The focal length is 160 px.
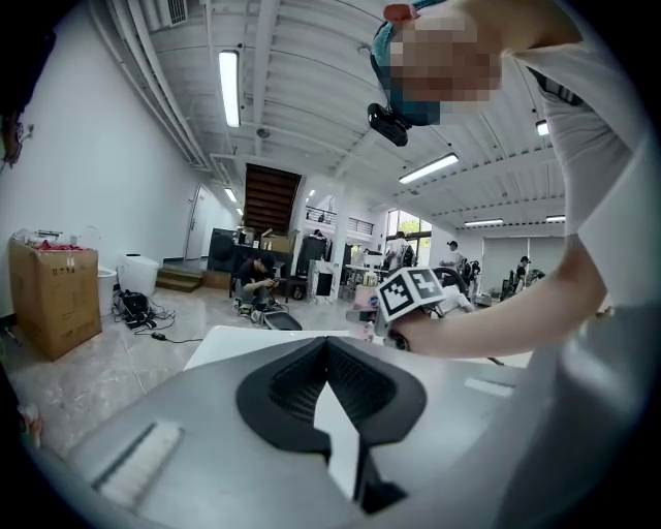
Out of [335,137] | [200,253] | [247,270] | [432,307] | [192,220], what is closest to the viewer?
[432,307]

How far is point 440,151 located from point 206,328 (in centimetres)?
404.8

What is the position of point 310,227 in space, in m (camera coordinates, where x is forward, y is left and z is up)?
(4.492, 0.565, 1.047)

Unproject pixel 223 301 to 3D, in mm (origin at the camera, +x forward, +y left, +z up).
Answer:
(2072, 1610, -576)

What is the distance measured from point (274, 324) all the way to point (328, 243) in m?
2.603

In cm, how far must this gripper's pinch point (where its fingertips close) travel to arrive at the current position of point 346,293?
361.8

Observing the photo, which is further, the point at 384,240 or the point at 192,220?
the point at 384,240

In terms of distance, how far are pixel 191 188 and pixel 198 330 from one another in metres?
3.621

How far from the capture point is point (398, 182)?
3.269 meters

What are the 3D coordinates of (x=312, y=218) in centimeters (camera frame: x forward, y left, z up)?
(451.0, 51.0, 133.4)

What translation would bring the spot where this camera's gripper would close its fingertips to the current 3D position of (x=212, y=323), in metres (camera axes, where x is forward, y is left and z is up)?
(1.263, 1.259, -0.594)

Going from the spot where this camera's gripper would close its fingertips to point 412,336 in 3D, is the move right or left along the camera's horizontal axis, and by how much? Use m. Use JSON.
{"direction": "right", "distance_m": 0.126}

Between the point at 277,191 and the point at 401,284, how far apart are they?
4147 mm

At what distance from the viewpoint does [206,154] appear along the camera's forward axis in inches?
91.68

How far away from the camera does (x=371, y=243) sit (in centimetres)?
508.1

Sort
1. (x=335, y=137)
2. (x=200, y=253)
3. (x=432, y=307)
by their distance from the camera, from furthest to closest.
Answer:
(x=200, y=253)
(x=335, y=137)
(x=432, y=307)

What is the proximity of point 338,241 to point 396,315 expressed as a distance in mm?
3191

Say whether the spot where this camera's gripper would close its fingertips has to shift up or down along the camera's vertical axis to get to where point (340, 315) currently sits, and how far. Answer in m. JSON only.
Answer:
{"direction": "down", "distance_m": 0.767}

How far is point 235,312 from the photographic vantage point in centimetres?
180.8

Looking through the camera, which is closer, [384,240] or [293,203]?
[293,203]

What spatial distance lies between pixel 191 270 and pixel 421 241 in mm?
6625

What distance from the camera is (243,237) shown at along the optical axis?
3.186 metres

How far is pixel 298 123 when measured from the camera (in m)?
1.927

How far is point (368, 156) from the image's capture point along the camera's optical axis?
257.0 centimetres

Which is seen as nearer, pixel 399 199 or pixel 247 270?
pixel 247 270

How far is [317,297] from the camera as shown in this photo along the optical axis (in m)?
2.839

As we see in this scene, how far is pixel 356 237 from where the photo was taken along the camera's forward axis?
490.4 centimetres
